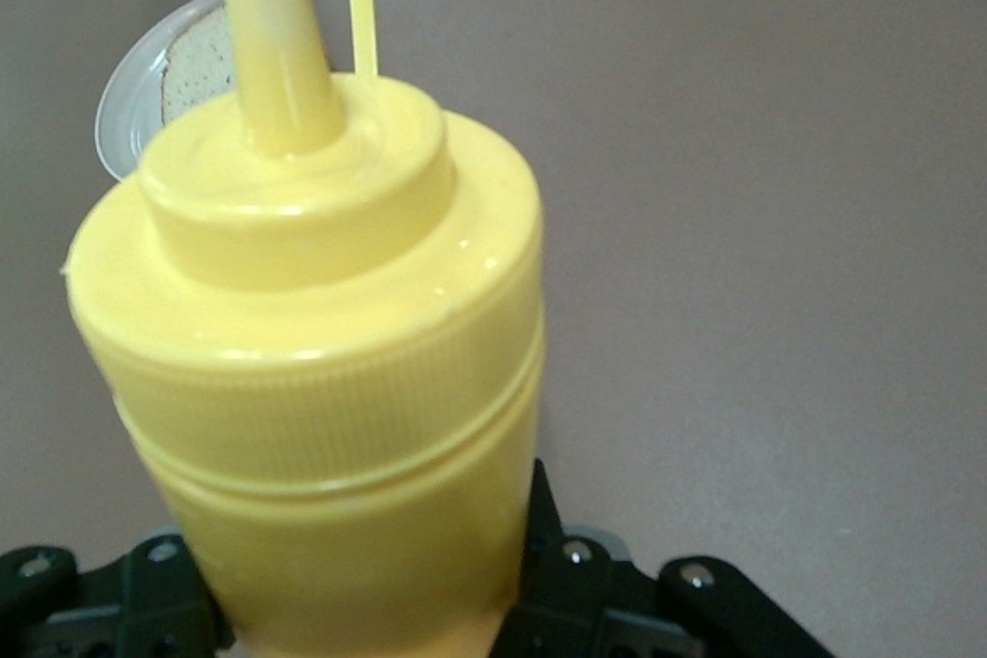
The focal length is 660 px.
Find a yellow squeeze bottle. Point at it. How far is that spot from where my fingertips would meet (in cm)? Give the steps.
Where the fingertips would meet: pixel (404, 492), depth ≈ 16.4 cm
Yellow squeeze bottle: pixel (304, 291), depth ≈ 7.0 cm
Ahead = object depth - fingertip depth = 7.0 - 16.4 = -9.4 cm
Right of the fingertips ≈ -0.4 cm
Down from the fingertips ≈ -5.6 cm
Distance = √(ahead² + right² + down²) = √((-9.4)² + (-0.4)² + (-5.6)²) = 10.9 cm
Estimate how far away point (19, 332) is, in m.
0.488
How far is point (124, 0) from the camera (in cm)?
64.4
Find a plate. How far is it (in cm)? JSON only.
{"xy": [128, 113], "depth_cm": 54.8}
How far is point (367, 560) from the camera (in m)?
0.083
